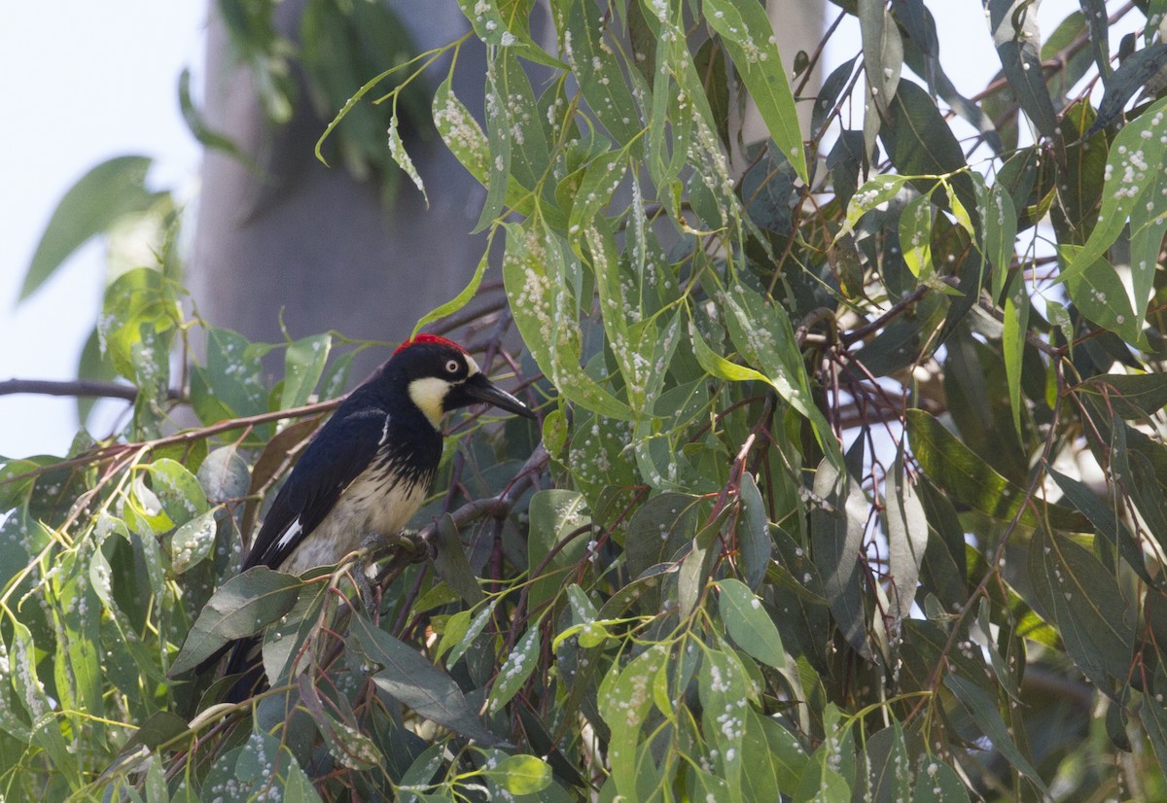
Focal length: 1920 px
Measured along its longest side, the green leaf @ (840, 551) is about 82 mm.
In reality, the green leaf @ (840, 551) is 21 mm wide.
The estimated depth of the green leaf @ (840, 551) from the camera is 795 mm.
